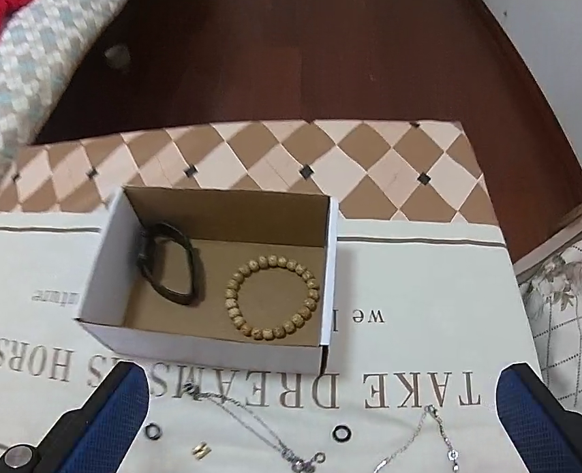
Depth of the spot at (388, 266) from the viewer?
36.4 centimetres
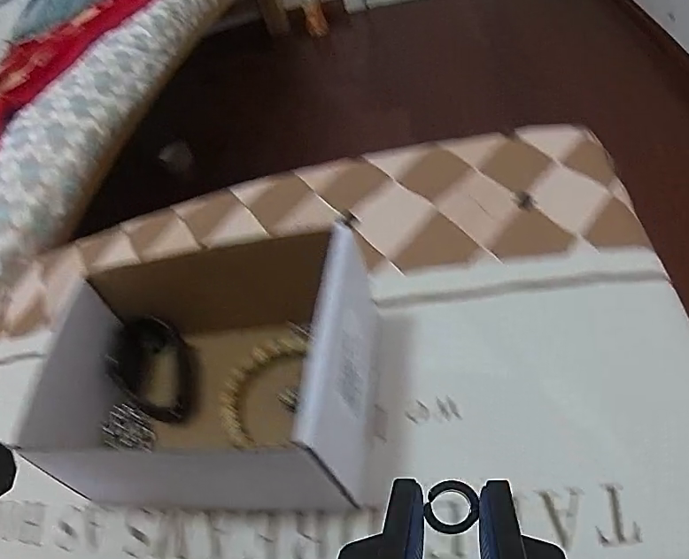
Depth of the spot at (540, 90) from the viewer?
127.4 centimetres
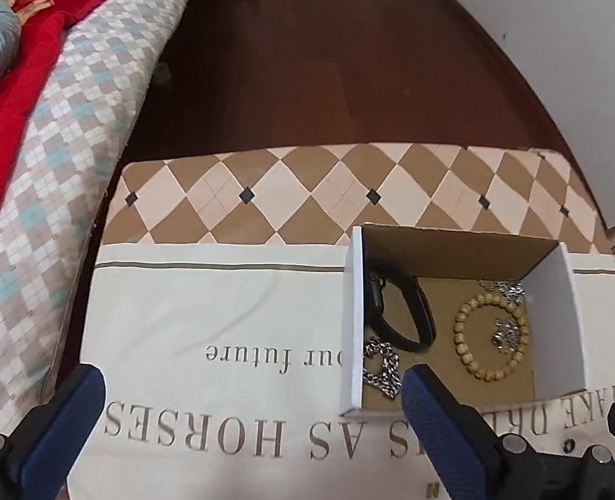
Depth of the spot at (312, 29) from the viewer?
133.9 centimetres
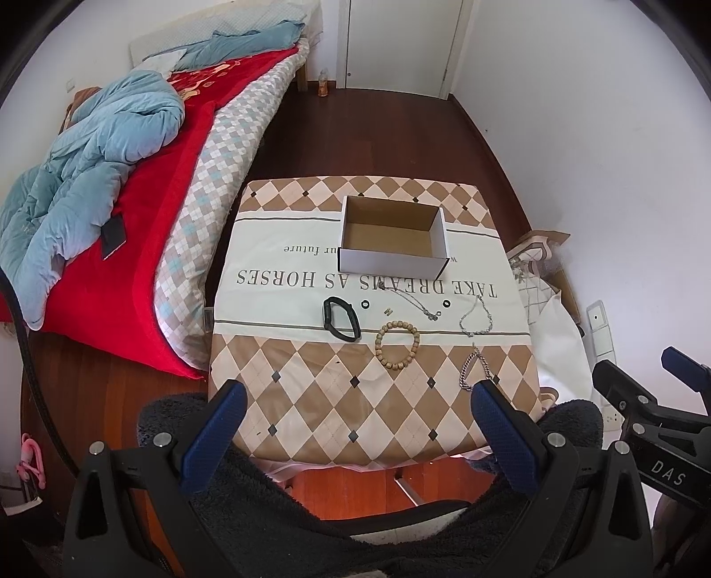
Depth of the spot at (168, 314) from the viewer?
42.6 centimetres
